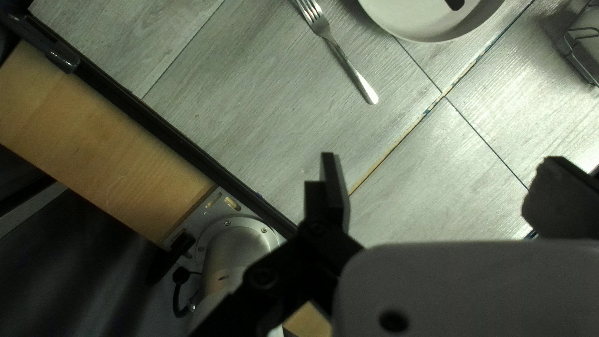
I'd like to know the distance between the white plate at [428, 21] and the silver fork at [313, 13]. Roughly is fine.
16 centimetres.
